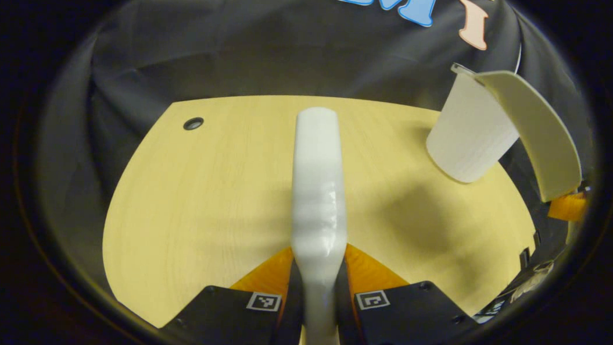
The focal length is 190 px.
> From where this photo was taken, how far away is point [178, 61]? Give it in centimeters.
35.6cm.
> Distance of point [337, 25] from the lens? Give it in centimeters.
34.3cm.
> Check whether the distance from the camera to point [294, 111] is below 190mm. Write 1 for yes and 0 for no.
0
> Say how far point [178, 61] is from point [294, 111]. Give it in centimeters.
41.8cm.
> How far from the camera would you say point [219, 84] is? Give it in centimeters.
46.0cm.
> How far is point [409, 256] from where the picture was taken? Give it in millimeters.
225mm.
